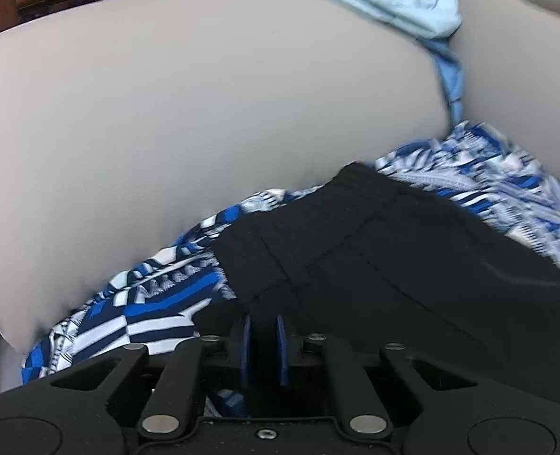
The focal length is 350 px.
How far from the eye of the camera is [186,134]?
0.232m

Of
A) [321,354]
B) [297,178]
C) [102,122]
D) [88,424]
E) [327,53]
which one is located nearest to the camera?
[88,424]

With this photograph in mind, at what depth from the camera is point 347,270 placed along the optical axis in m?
0.189

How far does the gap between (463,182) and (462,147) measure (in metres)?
0.091

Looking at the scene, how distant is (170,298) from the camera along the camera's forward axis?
20.6 cm

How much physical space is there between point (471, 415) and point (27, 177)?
23.9cm

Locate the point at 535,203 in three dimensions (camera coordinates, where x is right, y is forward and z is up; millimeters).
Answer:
(269, 299, 28)

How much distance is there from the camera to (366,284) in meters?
0.181

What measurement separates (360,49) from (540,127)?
257 mm

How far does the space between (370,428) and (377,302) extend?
11.8 centimetres

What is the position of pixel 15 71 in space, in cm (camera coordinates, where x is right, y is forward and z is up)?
(-19.2, 18.6, 11.8)

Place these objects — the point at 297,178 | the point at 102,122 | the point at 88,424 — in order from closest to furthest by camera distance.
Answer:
the point at 88,424
the point at 102,122
the point at 297,178

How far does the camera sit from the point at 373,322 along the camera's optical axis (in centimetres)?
16.3

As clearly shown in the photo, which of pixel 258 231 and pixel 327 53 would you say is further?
pixel 327 53

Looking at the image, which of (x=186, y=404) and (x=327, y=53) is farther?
(x=327, y=53)

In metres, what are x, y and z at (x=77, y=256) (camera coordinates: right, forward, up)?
(-0.123, 0.189, -0.017)

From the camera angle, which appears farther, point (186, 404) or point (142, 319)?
point (142, 319)

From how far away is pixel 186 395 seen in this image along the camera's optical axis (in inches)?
2.71

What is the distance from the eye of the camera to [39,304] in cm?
17.6

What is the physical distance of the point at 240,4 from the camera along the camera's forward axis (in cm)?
30.5

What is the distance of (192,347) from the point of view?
3.72 inches

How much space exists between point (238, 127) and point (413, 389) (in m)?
0.223

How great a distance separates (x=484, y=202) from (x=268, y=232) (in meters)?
0.201
